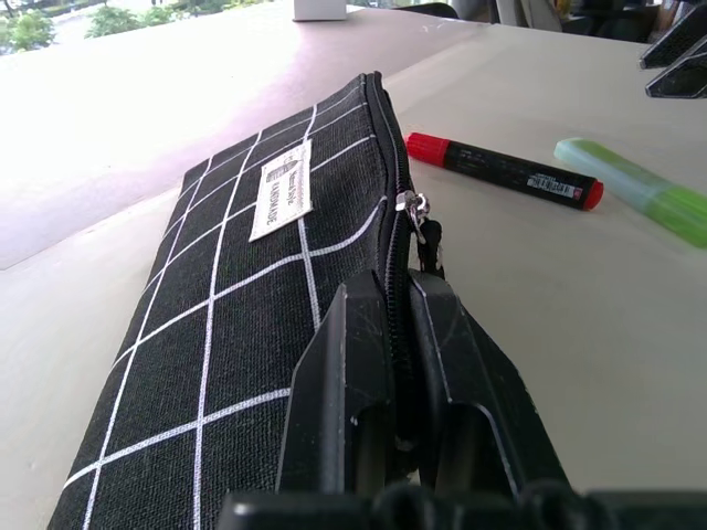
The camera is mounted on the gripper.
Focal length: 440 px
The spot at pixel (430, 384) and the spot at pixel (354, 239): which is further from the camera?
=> the spot at pixel (354, 239)
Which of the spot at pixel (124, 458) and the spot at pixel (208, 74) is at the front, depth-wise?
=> the spot at pixel (124, 458)
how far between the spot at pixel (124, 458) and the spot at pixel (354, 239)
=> 9cm
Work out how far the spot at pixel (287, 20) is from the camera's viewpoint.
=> 63cm
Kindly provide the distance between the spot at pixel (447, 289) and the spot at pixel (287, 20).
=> 67cm
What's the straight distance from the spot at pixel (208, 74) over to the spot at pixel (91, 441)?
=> 39cm
